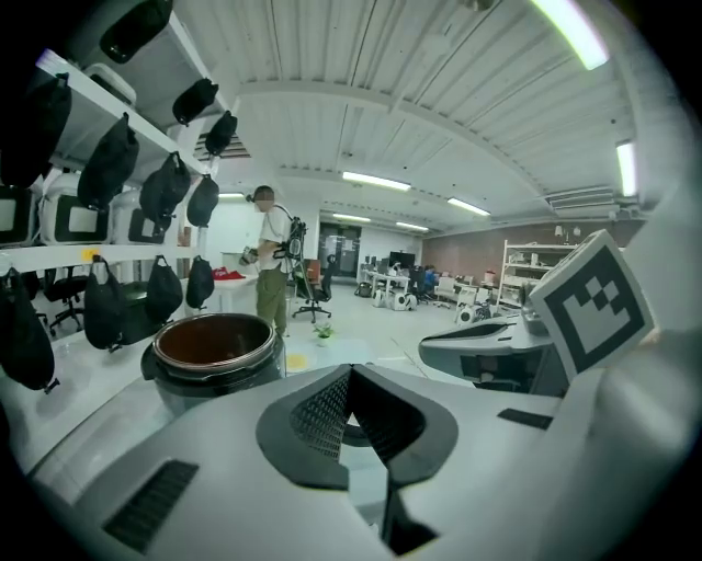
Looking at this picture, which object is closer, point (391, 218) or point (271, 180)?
point (271, 180)

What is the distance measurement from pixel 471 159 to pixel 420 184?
1343mm

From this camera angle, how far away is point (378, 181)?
2607 mm

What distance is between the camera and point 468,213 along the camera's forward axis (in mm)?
3946

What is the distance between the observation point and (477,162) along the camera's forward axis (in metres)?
1.947

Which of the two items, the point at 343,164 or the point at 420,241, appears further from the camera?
the point at 420,241

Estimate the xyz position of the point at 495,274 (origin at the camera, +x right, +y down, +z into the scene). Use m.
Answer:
(3.958, -0.178, 3.641)

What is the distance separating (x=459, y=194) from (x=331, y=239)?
11.706 ft

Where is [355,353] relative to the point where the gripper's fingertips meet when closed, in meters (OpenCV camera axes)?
(0.021, 0.239, 0.528)

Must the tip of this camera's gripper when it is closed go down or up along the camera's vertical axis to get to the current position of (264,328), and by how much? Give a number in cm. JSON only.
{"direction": "down", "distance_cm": 4.7}

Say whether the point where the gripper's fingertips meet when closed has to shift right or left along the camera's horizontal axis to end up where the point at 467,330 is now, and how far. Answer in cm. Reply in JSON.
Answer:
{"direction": "right", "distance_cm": 13.2}

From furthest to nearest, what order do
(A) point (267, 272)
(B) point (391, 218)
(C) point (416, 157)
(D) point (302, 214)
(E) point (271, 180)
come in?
(B) point (391, 218) → (D) point (302, 214) → (E) point (271, 180) → (C) point (416, 157) → (A) point (267, 272)

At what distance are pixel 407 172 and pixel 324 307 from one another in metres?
3.252

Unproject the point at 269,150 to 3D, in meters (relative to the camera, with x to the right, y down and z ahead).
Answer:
(-1.416, -2.334, 2.346)

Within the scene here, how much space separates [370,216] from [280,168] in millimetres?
2848

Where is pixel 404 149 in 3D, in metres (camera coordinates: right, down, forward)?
(0.875, -2.085, 2.151)

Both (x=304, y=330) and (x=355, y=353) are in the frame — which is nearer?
(x=355, y=353)

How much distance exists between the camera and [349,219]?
488.1 cm

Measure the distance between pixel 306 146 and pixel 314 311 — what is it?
2838mm

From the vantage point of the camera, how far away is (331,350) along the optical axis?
644 millimetres

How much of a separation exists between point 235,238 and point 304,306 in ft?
8.667

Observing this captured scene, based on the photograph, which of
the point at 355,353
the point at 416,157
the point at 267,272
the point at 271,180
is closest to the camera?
the point at 355,353

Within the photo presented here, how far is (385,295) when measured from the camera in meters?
4.029

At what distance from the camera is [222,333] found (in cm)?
31.8

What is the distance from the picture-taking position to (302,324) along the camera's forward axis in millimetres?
2499

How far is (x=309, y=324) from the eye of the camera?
99.58 inches

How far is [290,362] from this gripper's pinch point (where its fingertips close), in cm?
51.4
